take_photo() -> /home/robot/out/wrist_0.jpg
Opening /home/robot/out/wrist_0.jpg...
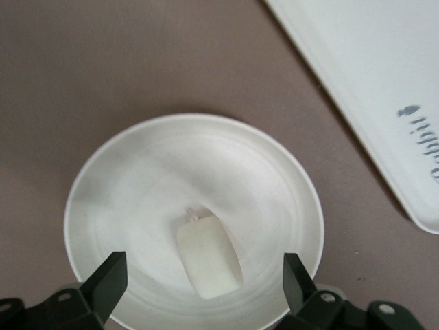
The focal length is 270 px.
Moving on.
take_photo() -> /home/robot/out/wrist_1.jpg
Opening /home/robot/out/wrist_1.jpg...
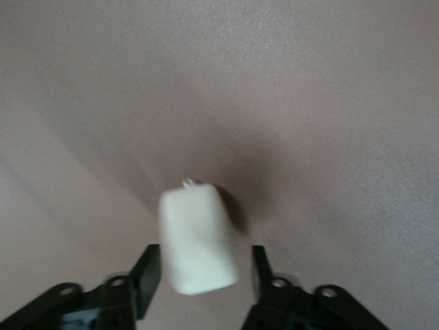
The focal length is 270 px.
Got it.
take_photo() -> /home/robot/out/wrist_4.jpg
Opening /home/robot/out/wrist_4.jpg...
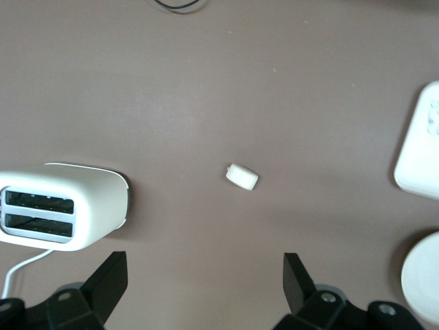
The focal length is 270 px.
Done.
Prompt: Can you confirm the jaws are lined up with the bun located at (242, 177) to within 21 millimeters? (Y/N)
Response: N

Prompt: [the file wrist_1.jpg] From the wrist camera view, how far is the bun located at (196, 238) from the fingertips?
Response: The bun located at (196, 238) lies roughly 24 millimeters from the fingertips.

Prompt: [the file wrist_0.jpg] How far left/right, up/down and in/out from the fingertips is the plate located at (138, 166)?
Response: To bring the fingertips to the plate located at (138, 166), the gripper must move 52 millimeters left, 60 millimeters up and 41 millimeters forward.

